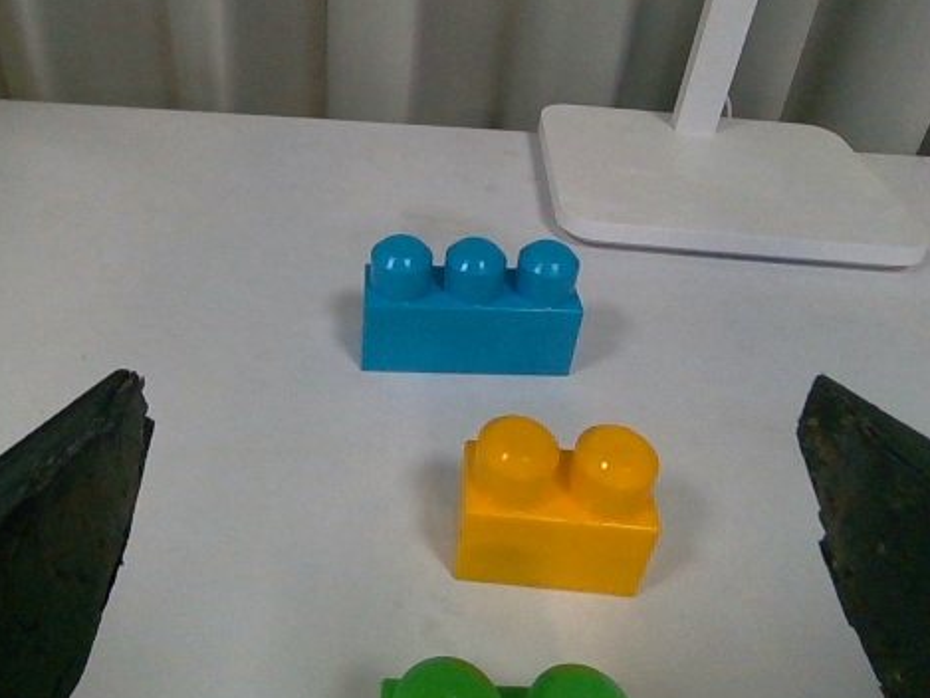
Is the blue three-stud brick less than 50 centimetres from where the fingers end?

yes

